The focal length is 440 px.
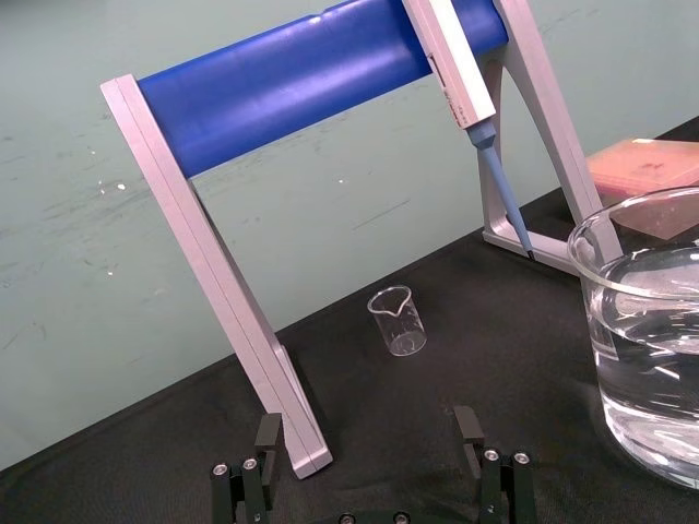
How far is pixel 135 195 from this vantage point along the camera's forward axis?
62.2 cm

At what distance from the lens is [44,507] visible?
0.361 metres

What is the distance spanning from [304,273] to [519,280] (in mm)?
450

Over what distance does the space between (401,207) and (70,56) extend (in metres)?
0.518

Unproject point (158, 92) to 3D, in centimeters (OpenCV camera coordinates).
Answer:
(-10.9, -9.6, 24.2)

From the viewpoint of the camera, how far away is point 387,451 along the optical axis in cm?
29.4

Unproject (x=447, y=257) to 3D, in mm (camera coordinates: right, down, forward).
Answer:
(98, -5, 454)

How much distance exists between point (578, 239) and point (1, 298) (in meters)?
0.769

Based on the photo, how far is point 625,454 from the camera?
232 millimetres

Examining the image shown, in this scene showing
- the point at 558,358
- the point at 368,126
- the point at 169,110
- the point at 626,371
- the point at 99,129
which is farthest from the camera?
the point at 368,126

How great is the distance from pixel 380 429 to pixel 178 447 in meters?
0.181

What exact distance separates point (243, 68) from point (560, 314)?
0.281 metres

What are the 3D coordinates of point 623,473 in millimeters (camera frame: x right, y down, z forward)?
(142, 111, 226)

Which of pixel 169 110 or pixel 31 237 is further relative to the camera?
pixel 31 237

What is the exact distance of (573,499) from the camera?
8.87 inches

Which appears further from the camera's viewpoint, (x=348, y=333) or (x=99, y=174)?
(x=99, y=174)

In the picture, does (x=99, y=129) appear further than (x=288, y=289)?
No

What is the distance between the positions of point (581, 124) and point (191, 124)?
0.800 meters

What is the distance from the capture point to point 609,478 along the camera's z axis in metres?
0.226

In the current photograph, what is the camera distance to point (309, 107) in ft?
0.879

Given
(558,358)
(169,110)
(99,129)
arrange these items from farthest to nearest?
(99,129) > (558,358) > (169,110)

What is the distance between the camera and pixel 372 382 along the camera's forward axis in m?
0.351

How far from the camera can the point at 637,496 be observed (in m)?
0.216
